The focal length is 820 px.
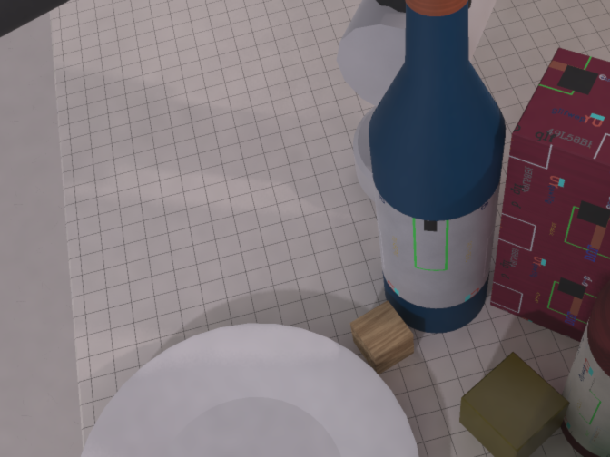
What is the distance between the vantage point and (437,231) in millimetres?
477

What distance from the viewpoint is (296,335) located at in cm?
58.3

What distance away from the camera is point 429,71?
0.398m

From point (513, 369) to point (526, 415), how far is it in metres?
0.031

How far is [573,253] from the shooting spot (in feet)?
1.615

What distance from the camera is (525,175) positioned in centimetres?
45.6

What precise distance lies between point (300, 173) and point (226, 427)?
22.4 cm

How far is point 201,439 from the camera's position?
56.9 cm

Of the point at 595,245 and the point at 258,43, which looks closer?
the point at 595,245

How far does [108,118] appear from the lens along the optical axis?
750 mm

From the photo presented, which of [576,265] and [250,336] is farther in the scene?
[250,336]

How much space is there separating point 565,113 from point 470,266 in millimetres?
126

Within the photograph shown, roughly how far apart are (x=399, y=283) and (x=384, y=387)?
0.071m

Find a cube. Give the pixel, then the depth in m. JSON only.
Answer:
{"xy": [382, 337], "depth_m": 0.562}

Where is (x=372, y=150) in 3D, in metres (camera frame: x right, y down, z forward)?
(0.038, -0.044, 0.456)

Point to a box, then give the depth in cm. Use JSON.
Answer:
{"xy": [579, 185], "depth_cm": 43.9}

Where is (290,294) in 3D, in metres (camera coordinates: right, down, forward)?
(-0.011, 0.050, 0.626)

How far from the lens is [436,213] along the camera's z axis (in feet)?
1.514

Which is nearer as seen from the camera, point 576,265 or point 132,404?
point 576,265
